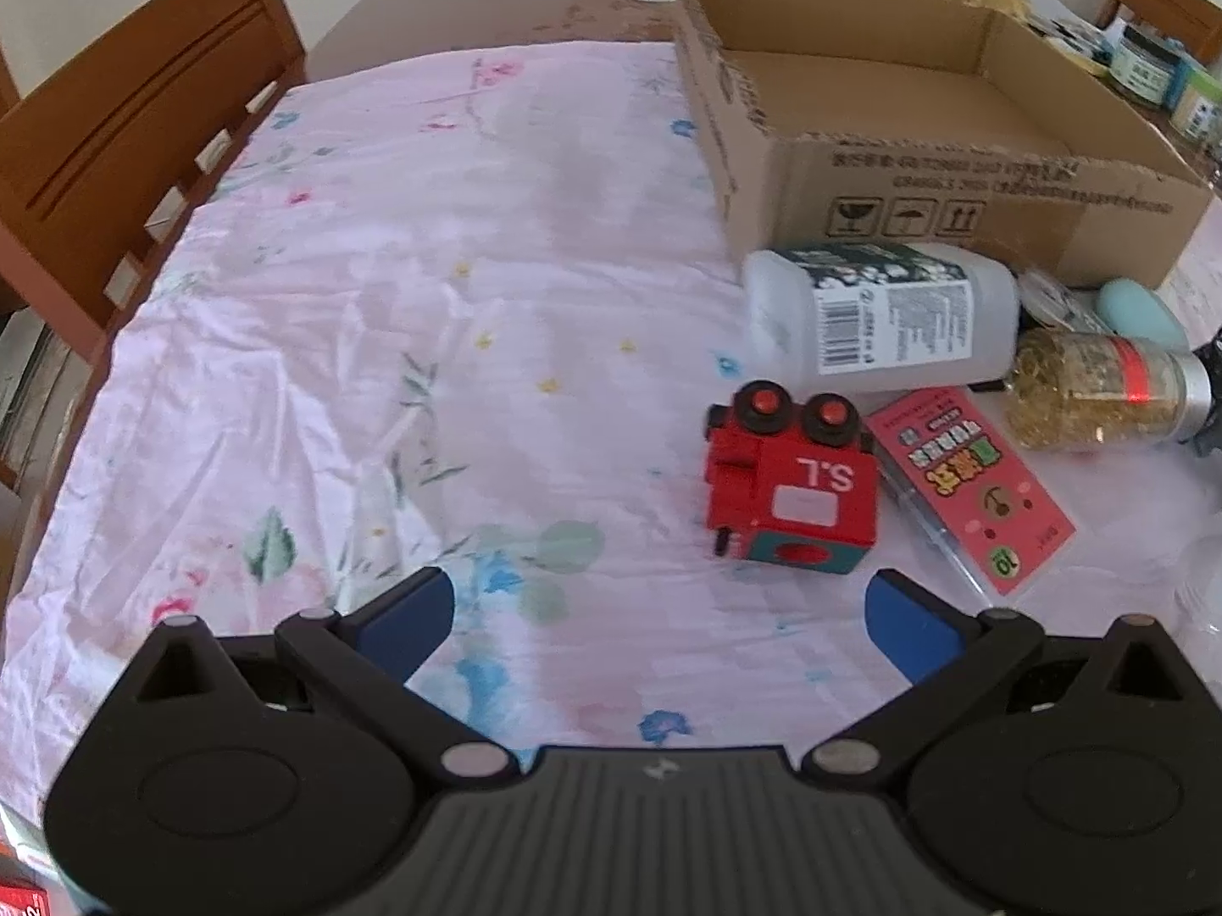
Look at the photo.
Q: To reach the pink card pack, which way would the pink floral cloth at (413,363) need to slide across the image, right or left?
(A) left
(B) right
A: (B)
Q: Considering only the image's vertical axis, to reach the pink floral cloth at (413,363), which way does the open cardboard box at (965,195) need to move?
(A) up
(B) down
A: (B)
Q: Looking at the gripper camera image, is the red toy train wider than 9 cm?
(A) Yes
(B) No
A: (B)
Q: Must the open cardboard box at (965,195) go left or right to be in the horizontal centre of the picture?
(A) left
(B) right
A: (A)
